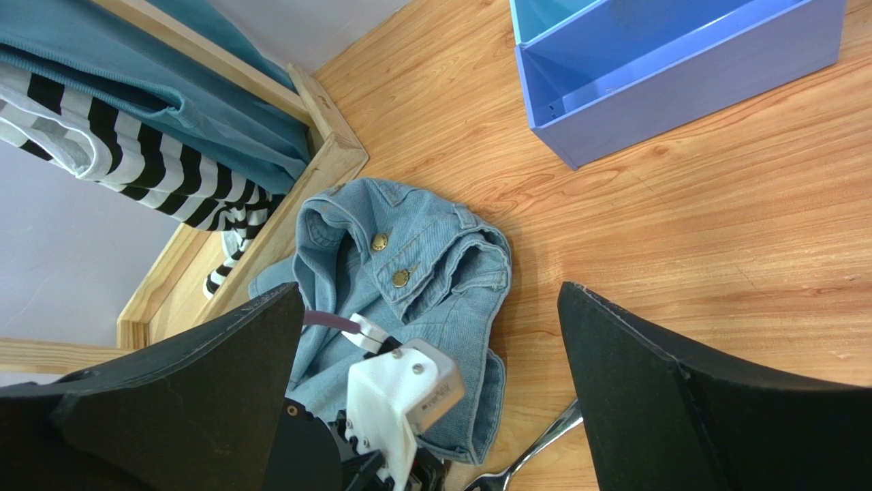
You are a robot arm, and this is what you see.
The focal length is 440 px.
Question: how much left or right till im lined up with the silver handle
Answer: Right: 3.7 inches

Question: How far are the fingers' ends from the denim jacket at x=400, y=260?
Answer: About 9.6 inches

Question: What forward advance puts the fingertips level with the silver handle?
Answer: About 0.6 inches

